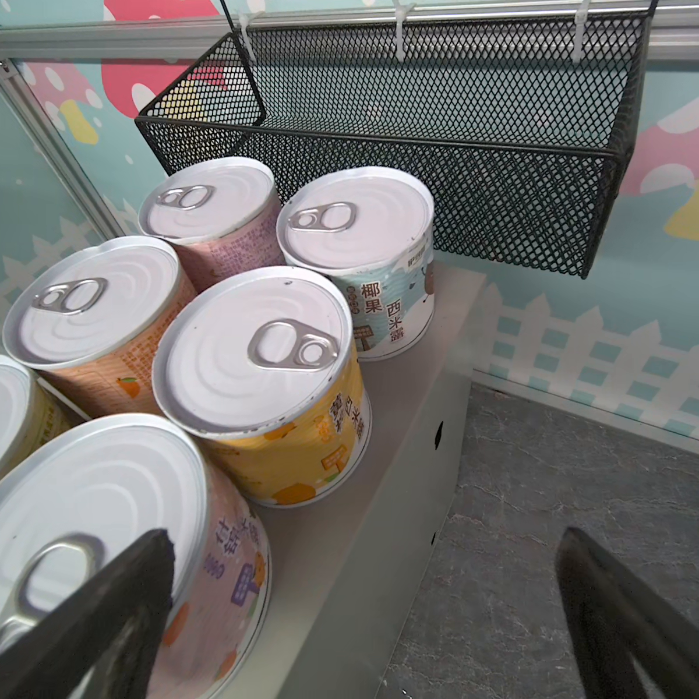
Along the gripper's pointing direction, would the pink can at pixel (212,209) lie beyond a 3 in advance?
Yes.
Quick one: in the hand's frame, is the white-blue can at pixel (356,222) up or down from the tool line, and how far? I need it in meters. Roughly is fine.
The gripper's vertical error to the white-blue can at pixel (356,222), expressed in its own frame, is 0.05 m up.
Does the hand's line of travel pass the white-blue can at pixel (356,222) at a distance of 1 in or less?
No.
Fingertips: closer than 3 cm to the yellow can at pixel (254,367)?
No.
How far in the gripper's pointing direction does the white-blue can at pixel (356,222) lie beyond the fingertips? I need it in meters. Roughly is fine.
Ignoring sideways offset, the white-blue can at pixel (356,222) is ahead of the fingertips along the tool axis by 0.12 m.
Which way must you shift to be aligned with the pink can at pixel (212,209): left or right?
From the hand's current position, the pink can at pixel (212,209) is to the left.
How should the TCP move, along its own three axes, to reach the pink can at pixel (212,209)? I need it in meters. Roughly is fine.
The TCP reaches the pink can at pixel (212,209) after a tool-frame translation of 0.08 m left, 0.05 m up and 0.15 m forward.
